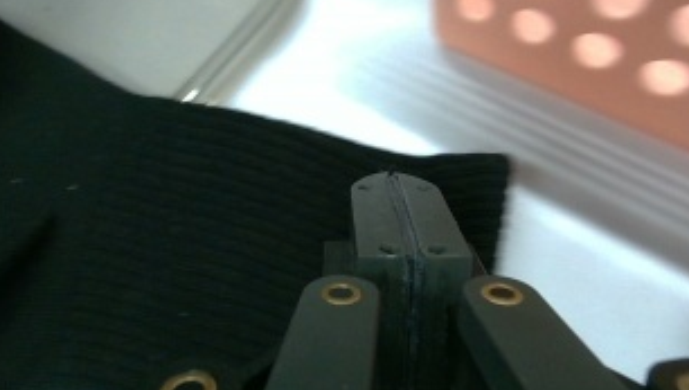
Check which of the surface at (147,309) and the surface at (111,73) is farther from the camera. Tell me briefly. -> The farther one is the surface at (111,73).
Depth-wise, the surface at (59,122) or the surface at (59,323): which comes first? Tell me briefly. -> That would be the surface at (59,323).
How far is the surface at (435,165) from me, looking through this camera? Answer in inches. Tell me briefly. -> Its depth is about 4.0 inches.
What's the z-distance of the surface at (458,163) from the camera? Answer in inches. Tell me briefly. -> Estimated at 4.0 inches.
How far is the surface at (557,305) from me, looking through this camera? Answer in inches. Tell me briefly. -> I'd say 4.2 inches.
